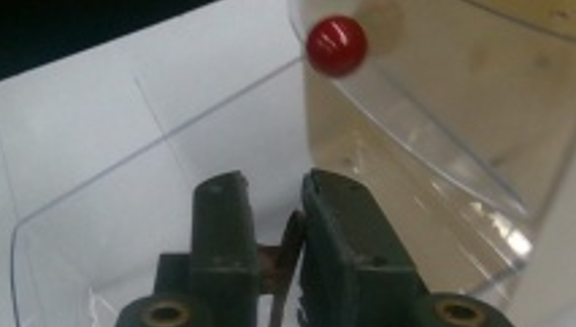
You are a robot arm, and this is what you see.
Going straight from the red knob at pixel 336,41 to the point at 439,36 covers 1in.
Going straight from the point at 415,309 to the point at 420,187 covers 8in.
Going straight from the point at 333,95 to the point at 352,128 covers 1in.
